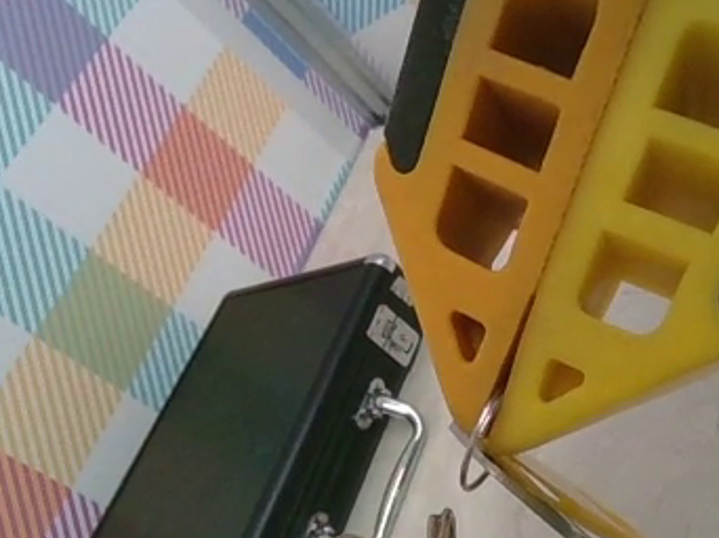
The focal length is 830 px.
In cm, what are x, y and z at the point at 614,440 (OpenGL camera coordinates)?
(13.2, -8.8, -41.4)

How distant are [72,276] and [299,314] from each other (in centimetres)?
21.8

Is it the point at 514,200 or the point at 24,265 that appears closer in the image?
the point at 514,200

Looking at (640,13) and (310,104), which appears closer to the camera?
(640,13)

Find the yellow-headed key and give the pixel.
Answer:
(600, 524)

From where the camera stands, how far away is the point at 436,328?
10.4 cm

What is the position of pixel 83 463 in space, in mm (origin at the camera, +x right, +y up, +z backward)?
(-219, -156, -672)

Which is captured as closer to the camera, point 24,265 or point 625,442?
point 625,442

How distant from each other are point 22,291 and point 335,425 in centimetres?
30.4

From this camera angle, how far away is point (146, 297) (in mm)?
738

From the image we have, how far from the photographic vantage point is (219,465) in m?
0.545

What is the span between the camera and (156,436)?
636 mm

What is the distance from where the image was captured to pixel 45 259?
68.7 cm

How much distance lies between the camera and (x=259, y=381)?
1.892 feet

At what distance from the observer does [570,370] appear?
98mm

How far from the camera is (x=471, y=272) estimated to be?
9.9 cm

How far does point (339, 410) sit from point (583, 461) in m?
0.164

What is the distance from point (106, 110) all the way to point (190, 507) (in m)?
0.379
